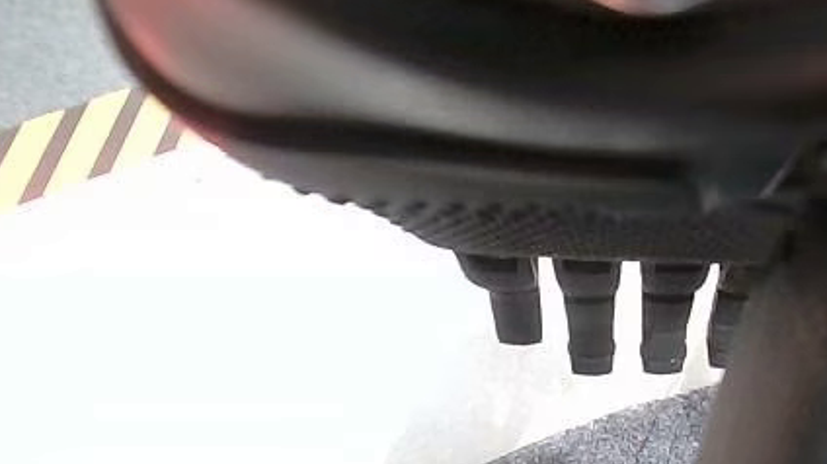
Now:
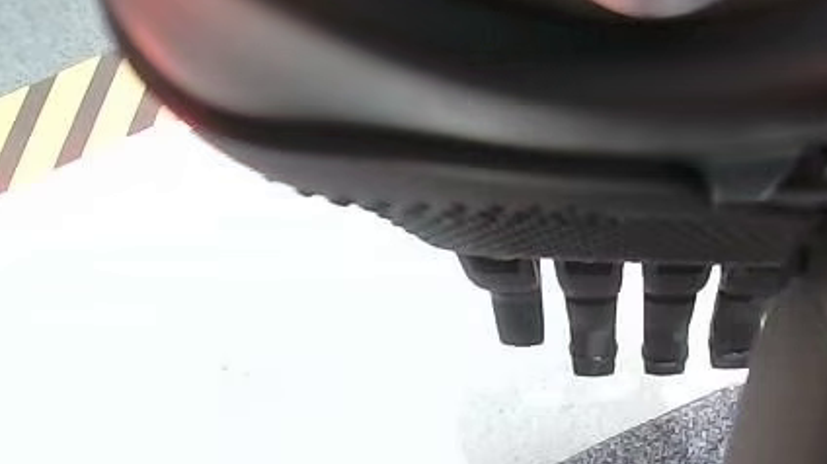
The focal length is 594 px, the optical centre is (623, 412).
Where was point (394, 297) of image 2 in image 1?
[264, 349]
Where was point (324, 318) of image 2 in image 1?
[196, 368]
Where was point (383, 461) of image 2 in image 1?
out of view
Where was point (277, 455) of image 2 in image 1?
out of view
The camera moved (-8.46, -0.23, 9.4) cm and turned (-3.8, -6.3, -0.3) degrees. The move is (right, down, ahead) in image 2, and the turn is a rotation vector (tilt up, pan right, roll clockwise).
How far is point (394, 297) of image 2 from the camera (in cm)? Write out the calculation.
In image 1: (264, 349)
Lens distortion: small
With the camera's turn undone = (264, 349) rotated by (3.8, 6.3, 0.3) degrees = (346, 312)
Parallax in x = 346 − 394 = -48 px
Pixels from centre = 346 − 623 = -277 px
Depth = (focal length × move right − pixels from centre × move ahead) / parallax = (594 × (-8.46) − (-277) × 9.4) / (-48) = (-5025.24 − (-2603.8)) / (-48) = -2421.44 / (-48) = 50.4 cm
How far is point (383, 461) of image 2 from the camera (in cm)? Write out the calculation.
In image 1: out of view, so can't triangulate
Depth ≈ 50.7 cm
